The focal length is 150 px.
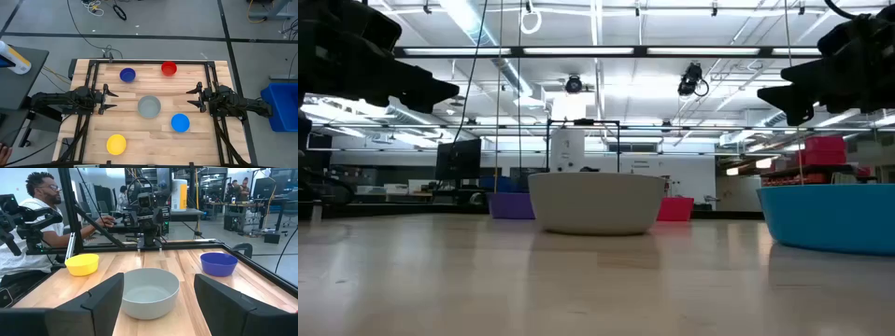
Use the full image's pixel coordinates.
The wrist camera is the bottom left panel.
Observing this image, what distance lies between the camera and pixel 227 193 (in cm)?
424.3

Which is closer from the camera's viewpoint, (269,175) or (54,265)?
(54,265)

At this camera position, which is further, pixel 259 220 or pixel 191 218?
pixel 259 220

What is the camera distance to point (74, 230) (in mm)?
727

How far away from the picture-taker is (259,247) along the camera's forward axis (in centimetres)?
314.9

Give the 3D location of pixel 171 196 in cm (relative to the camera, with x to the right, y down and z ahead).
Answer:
(18.1, -42.2, 113.4)

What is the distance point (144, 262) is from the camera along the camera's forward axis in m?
0.63

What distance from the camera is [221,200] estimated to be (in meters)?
4.59

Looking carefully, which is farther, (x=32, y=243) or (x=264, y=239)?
(x=264, y=239)

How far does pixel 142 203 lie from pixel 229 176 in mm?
4864

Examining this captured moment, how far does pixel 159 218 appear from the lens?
0.55 m

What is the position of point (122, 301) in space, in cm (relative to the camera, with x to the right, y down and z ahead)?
(-5.4, 10.3, 31.9)

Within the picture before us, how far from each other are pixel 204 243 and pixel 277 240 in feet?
11.87

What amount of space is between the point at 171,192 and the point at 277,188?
4.23 m

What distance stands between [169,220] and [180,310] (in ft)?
1.15

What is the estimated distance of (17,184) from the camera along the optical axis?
2791 mm

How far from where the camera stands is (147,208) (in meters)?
0.57
